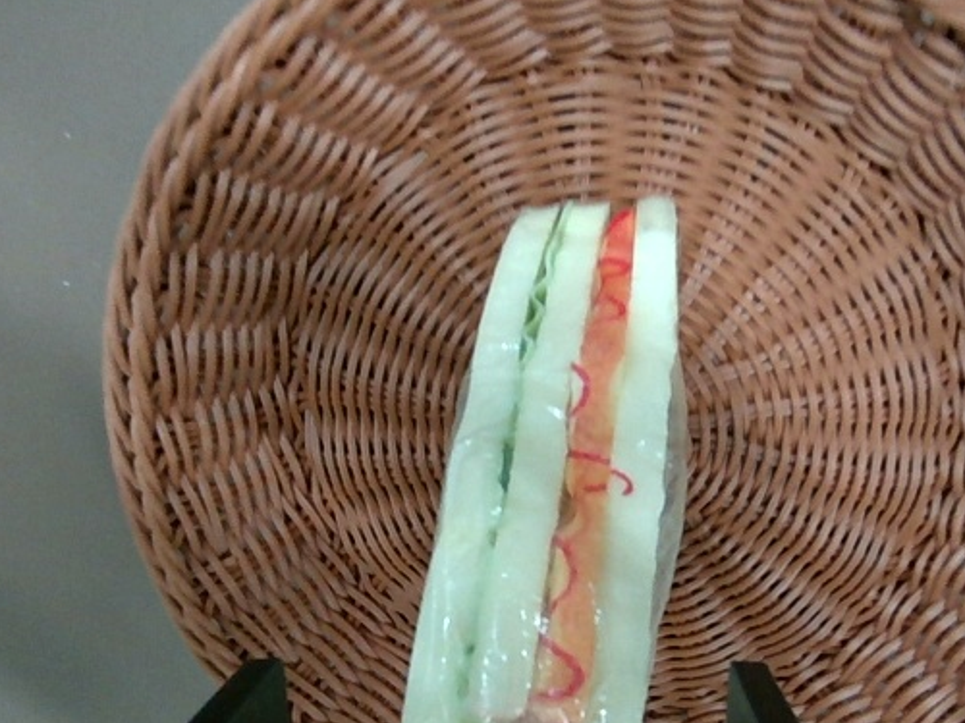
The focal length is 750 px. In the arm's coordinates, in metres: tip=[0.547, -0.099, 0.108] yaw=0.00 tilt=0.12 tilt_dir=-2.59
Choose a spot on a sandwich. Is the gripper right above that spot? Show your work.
Sandwich: at (554, 519)
Where the gripper would land: (513, 671)
Offset right in the image: about 0.009 m
Offset up in the image: about 0.032 m
Image right, in the arm's axes = (cos(yaw), sin(yaw)) = (cos(0.00), sin(0.00)) = (1.000, 0.000)
Image up, in the arm's axes = (-sin(yaw), cos(yaw)) = (0.000, 1.000)
Move = offset right * image right + offset up * image up = 0.009 * (1.000, 0.000) + 0.032 * (0.000, 1.000) = (0.009, 0.032) m
Target = tip + move = (0.547, -0.099) + (0.009, 0.032) = (0.556, -0.067) m
Distance to move = sqrt(0.009^2 + 0.032^2) = 0.033 m
Lined up (within 0.02 m)? 0.033 >= 0.02, so no
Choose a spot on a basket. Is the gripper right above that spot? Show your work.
Basket: at (873, 307)
Where the gripper would land: (513, 671)
Offset right in the image: about 0.096 m
Offset up in the image: about 0.072 m
Image right, in the arm's axes = (cos(yaw), sin(yaw)) = (cos(0.00), sin(0.00)) = (1.000, 0.000)
Image up, in the arm's axes = (-sin(yaw), cos(yaw)) = (0.000, 1.000)
Move = offset right * image right + offset up * image up = 0.096 * (1.000, 0.000) + 0.072 * (0.000, 1.000) = (0.096, 0.072) m
Target = tip + move = (0.547, -0.099) + (0.096, 0.072) = (0.643, -0.027) m
Distance to move = sqrt(0.096^2 + 0.072^2) = 0.120 m
Lined up (within 0.02 m)? 0.120 >= 0.02, so no
